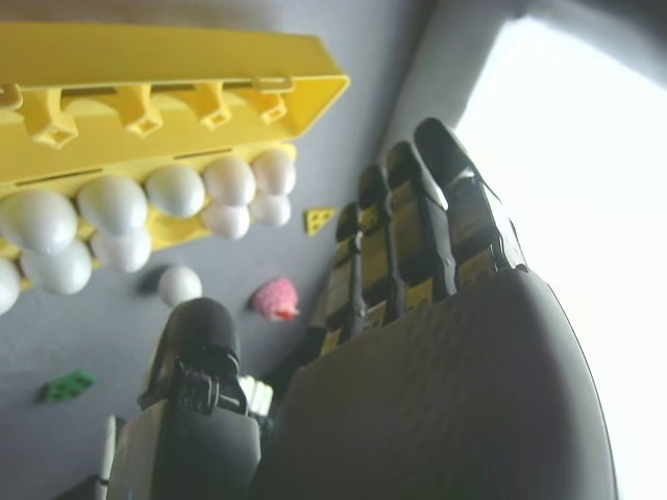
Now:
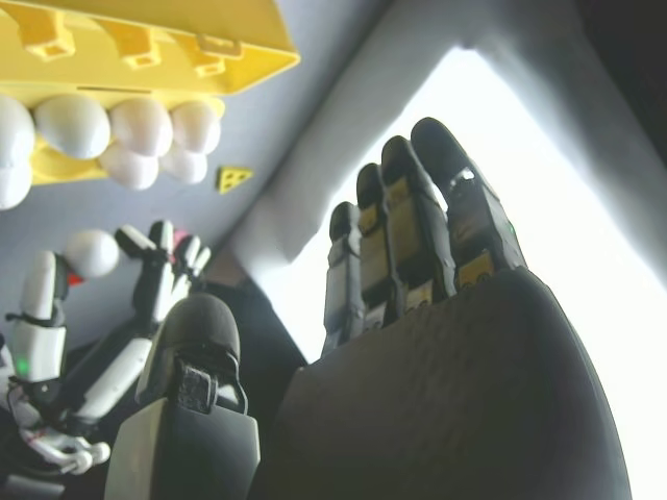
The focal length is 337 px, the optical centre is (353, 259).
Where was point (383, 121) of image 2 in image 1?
[449, 123]
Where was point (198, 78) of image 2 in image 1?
[266, 125]
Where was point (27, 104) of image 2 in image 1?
[138, 180]
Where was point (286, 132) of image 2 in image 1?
[357, 164]
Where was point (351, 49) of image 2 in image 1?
[402, 66]
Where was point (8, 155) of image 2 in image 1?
[129, 223]
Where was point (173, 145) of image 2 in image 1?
[257, 192]
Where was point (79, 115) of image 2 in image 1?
[178, 179]
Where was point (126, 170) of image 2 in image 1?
[224, 223]
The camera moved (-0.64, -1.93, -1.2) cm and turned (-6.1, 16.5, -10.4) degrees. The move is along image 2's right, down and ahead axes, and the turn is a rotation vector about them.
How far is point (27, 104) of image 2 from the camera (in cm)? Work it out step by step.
In image 1: (138, 180)
Lens distortion: too large to triangulate
Estimated depth ~ 18.4 cm
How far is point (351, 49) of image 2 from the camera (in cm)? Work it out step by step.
In image 1: (402, 66)
Lens distortion: small
With the camera's turn undone = (402, 66) rotated by (6.1, -16.5, 10.4) degrees = (344, 23)
Parallax in y = 23 - 49 = -26 px
Pixels from centre = 23 - 259 = -236 px
Depth = (focal length * move down - pixels from centre * move ahead) / parallax = (337 * (-1.93) - (-236) * (-1.2)) / (-26) = (-650.41 - 283.2) / (-26) = -933.61 / (-26) = 35.9 cm
